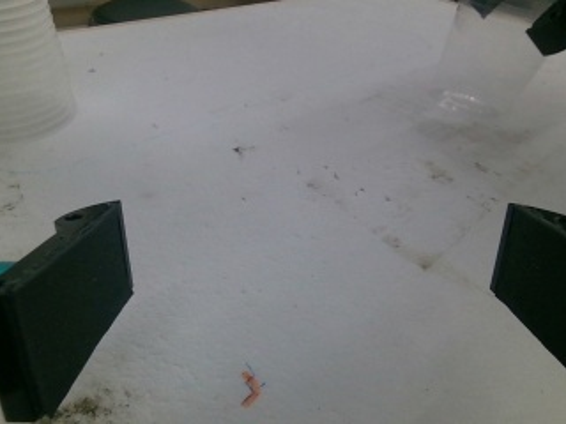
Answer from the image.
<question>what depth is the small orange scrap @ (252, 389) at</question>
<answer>It's 122 millimeters away.</answer>
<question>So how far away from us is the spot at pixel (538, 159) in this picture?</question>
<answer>249 millimeters.</answer>
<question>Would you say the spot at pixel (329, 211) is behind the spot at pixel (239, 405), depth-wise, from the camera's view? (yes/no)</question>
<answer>yes</answer>
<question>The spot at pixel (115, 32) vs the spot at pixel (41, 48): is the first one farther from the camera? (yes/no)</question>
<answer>yes</answer>
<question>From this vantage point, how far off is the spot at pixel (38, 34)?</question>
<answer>It's about 197 millimeters away.</answer>
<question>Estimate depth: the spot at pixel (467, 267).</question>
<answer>Depth: 171 millimeters.</answer>
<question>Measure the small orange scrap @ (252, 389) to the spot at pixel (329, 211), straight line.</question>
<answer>Close to 95 millimeters.</answer>
